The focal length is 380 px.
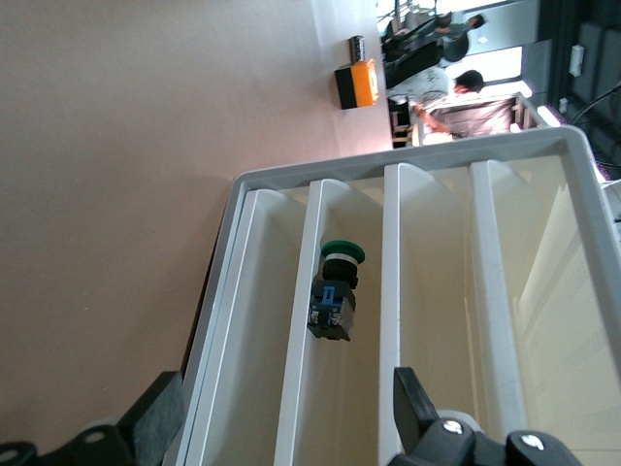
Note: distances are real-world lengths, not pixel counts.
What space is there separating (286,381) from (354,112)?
0.739 meters

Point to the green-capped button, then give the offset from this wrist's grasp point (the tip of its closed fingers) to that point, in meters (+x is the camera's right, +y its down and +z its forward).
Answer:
(336, 291), offset (0.028, -0.020, 0.129)

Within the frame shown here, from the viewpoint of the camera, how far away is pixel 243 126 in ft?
1.258

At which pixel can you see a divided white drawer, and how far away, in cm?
(407, 160), 30.8 cm

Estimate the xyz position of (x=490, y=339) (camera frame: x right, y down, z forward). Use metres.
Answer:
(0.108, 0.062, 0.227)

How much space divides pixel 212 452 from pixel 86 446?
0.196 meters

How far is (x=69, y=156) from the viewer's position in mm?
204

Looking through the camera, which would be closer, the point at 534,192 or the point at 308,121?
the point at 534,192

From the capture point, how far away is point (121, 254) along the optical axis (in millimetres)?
234

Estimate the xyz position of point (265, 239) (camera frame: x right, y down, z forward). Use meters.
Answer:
(-0.045, 0.002, 0.351)

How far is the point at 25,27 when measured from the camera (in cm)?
18.6

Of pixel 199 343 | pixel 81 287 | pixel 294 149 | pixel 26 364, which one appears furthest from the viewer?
pixel 294 149

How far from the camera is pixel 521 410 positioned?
203 mm

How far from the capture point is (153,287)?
0.258 metres

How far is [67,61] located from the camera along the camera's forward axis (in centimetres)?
20.5

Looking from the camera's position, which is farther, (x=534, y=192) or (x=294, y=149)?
(x=294, y=149)

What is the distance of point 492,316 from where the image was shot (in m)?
0.233

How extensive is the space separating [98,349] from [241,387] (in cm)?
12.0

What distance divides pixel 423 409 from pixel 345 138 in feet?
2.342
